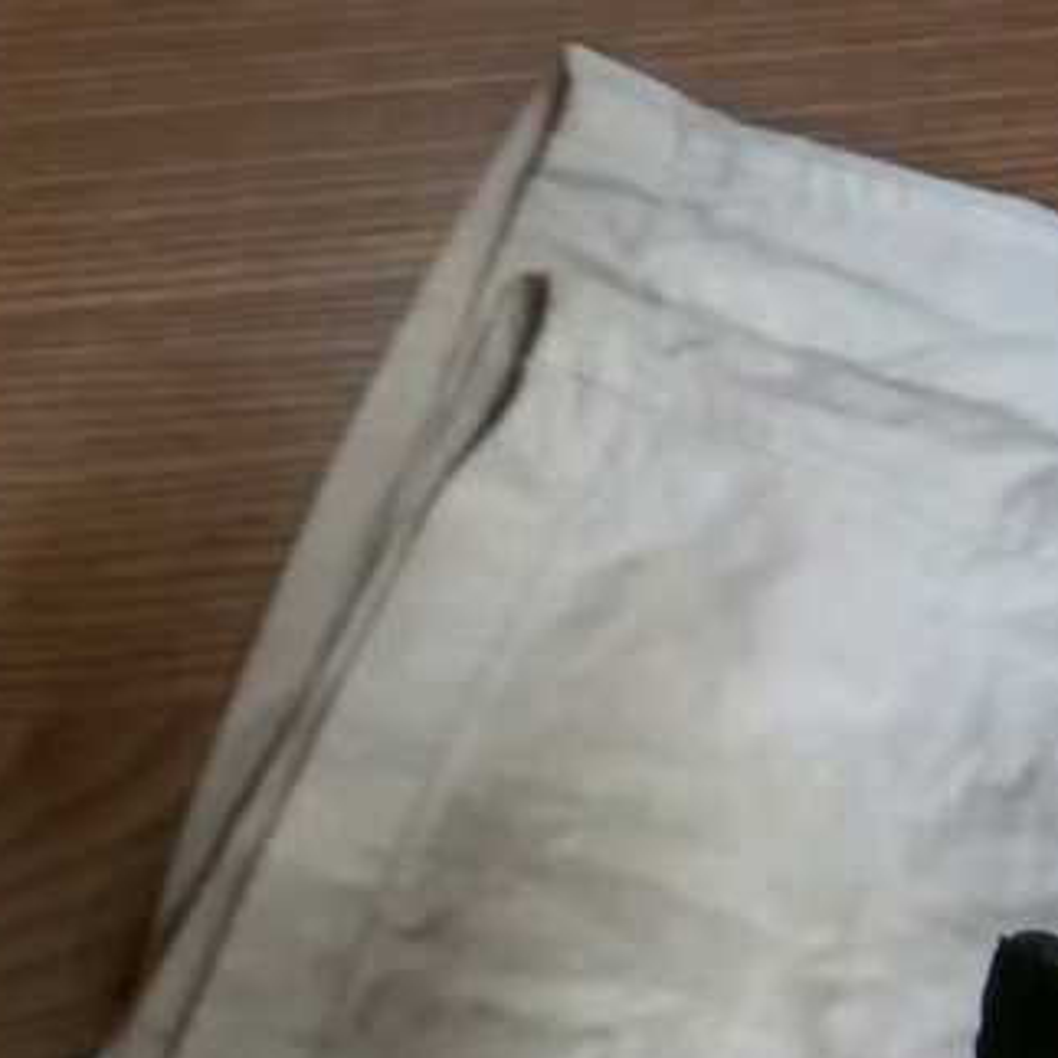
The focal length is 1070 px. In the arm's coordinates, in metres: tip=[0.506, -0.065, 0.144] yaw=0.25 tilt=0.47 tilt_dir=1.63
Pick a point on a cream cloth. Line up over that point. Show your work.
Cream cloth: at (905, 601)
Going straight down, the gripper lands at: (412, 745)
Gap right in the image ≈ 0.116 m
Gap up in the image ≈ 0.034 m
Image right, in the arm's axes = (cos(yaw), sin(yaw)) = (cos(0.25), sin(0.25)) = (0.969, 0.247)
Image up, in the arm's axes = (-sin(yaw), cos(yaw)) = (-0.247, 0.969)
Move = gap right · image right + gap up · image up = 0.116 · (0.969, 0.247) + 0.034 · (-0.247, 0.969) = (0.104, 0.062) m
New position = tip + move = (0.506, -0.065) + (0.104, 0.062) = (0.610, -0.003) m
Distance to move = √(0.104² + 0.062²) = 0.121 m
Lined up already (within 0.02 m)? 0.121 ≥ 0.02, so no
